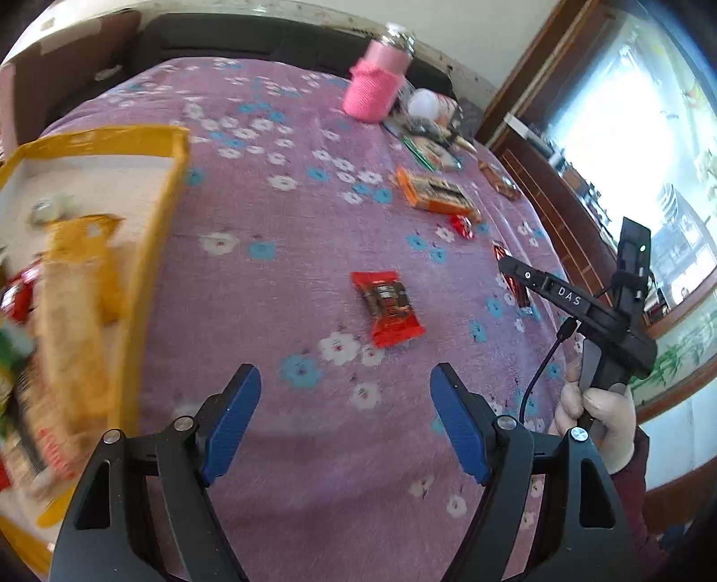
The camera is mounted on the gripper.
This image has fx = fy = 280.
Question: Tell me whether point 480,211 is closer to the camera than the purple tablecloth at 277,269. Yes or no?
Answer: No

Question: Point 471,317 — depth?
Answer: Roughly 235 mm

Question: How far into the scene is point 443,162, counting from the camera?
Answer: Roughly 385 mm

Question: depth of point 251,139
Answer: Roughly 260 mm

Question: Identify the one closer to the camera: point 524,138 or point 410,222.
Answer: Point 410,222

